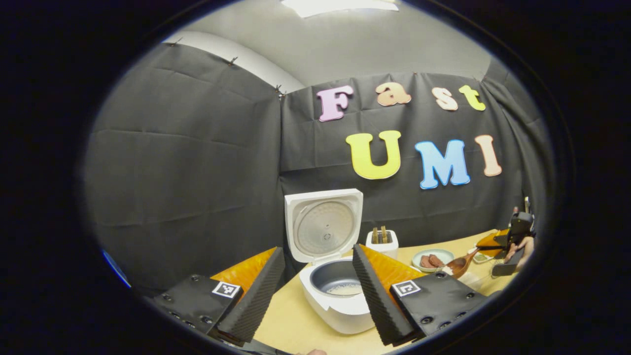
<question>How far back from the lens is the spot at [226, 234]? Tell me briefly.</question>
<answer>Close to 702 millimetres.</answer>
<question>Please report the distance between the lens and the spot at [332, 106]. Tell me briefly.</question>
<answer>Somewhere near 1101 millimetres.</answer>
<question>Depth to the spot at [351, 200], please. Tell me briefly.</question>
<answer>Approximately 490 millimetres.</answer>
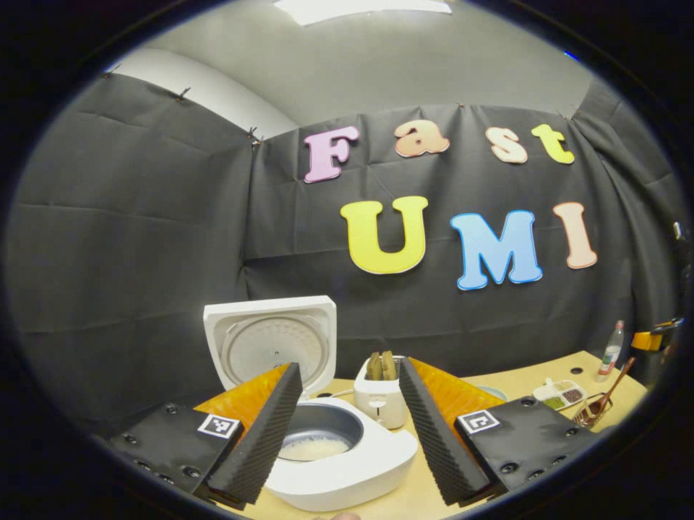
<question>How far back from the lens is the spot at [437, 184]? Tell me briefly.</question>
<answer>Close to 843 millimetres.</answer>
<question>Please report the distance between the lens and the spot at [353, 349]. Tell me briefly.</question>
<answer>Somewhere near 894 millimetres.</answer>
<question>Depth to the spot at [332, 321], please. Tell me briefly.</question>
<answer>Approximately 459 millimetres.</answer>
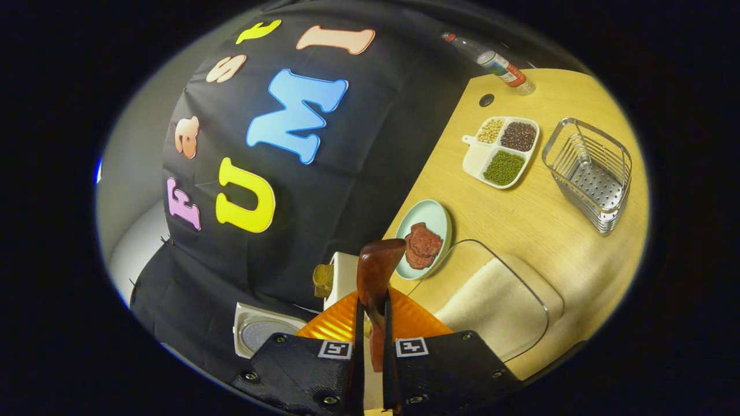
<question>How far back from the lens is the spot at [491, 116]? Tell me briefly.</question>
<answer>Close to 331 millimetres.</answer>
<question>Please report the distance between the lens and the spot at [417, 247]. Tell me briefly.</question>
<answer>Somewhere near 423 millimetres.</answer>
<question>Depth to the spot at [309, 308], please. Tell me briefly.</question>
<answer>Approximately 865 millimetres.</answer>
